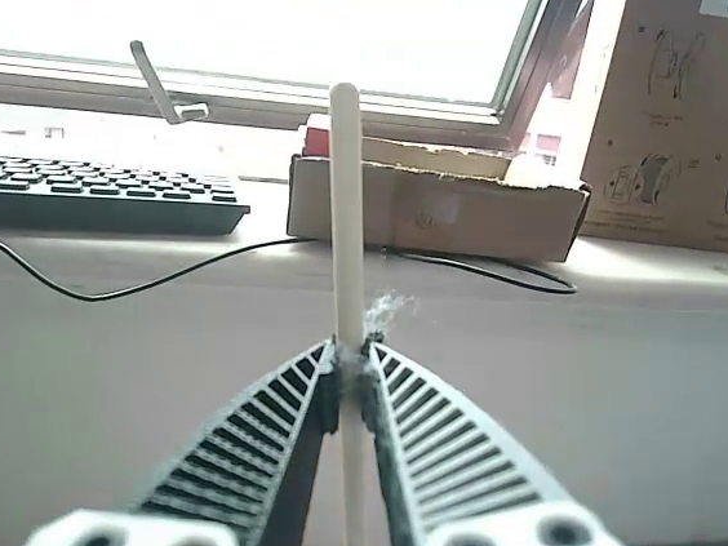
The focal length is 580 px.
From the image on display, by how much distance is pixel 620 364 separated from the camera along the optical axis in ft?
1.46

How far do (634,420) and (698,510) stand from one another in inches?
5.54

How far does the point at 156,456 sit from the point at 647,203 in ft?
1.36

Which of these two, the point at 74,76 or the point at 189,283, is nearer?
the point at 189,283

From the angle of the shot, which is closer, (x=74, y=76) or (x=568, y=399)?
(x=568, y=399)

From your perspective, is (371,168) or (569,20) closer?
(371,168)

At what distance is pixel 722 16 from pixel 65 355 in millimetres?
501

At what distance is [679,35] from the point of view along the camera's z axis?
1.356ft

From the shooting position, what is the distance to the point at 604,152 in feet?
1.47

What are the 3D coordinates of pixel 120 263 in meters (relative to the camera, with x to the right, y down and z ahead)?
(-0.137, -0.005, 0.327)

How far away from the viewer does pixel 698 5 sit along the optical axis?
405mm

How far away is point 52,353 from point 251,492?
1.101ft

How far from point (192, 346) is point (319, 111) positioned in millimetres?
402

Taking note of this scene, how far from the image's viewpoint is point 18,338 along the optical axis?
1.197 ft

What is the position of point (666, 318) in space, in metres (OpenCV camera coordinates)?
(0.219, 0.033, 0.424)

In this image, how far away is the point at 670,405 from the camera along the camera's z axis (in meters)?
0.47

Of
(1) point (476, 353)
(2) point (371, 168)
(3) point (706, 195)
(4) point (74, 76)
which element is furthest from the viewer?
(4) point (74, 76)

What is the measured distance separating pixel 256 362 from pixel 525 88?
515 millimetres

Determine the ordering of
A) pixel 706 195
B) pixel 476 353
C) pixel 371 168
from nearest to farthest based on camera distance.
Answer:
pixel 371 168 → pixel 476 353 → pixel 706 195

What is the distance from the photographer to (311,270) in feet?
1.17

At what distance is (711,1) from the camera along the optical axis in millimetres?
404

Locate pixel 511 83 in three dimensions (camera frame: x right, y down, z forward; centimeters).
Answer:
(18.4, -23.6, 72.5)

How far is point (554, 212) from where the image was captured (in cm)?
36.3
